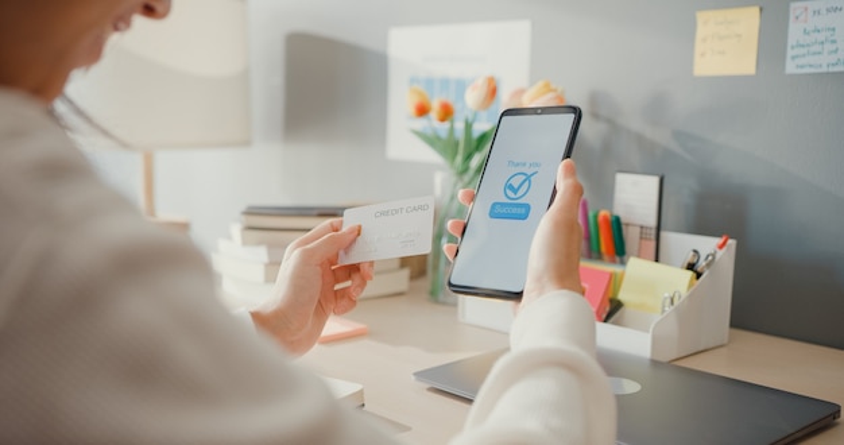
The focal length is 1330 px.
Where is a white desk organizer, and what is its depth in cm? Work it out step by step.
Position in the image: (643, 327)
Endpoints: (463, 321), (730, 300)
Apparent span = sqrt((730 - 463)**2 + (321 - 300)**2) = 268 px
Actual span ~ 25.1 cm
Depth = focal length * actual span / apparent span = 1330 * 25.1 / 268 = 124.6 cm
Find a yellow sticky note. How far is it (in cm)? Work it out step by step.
Position in the image: (651, 283)
Endpoints: (619, 290), (695, 275)
Apparent span = sqrt((695 - 619)**2 + (290 - 275)**2) = 77 px
Actual span ~ 7.3 cm
Depth = focal length * actual span / apparent span = 1330 * 7.3 / 77 = 126.1 cm
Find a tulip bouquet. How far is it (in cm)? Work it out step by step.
Position in the image: (464, 151)
Endpoints: (429, 291), (491, 76)
Apparent span = sqrt((491 - 429)**2 + (291 - 76)**2) = 224 px
Actual span ~ 24.9 cm
Depth = focal length * actual span / apparent span = 1330 * 24.9 / 224 = 147.8 cm
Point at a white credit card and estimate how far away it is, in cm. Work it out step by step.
Position in the image: (390, 229)
Endpoints: (340, 252), (433, 217)
Apparent span = sqrt((433 - 340)**2 + (252 - 217)**2) = 99 px
Actual span ~ 8.6 cm
Depth = focal length * actual span / apparent span = 1330 * 8.6 / 99 = 115.5 cm
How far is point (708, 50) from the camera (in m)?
1.329
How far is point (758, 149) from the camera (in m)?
1.305
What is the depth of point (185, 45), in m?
1.743
